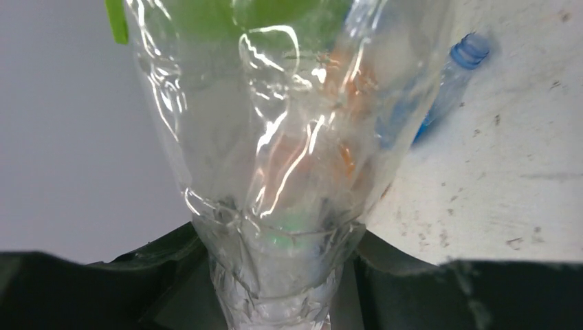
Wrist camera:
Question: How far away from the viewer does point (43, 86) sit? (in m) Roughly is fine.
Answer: I'd say 0.58 metres.

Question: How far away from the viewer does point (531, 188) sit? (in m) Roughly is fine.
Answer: I'd say 0.27 metres.

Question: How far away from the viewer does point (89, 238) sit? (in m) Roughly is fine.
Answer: I'd say 0.60 metres.

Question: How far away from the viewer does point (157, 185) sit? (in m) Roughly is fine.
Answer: I'd say 0.66 metres.

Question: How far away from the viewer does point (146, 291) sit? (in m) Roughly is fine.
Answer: I'd say 0.05 metres.

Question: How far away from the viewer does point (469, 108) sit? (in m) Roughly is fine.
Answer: I'd say 0.33 metres.

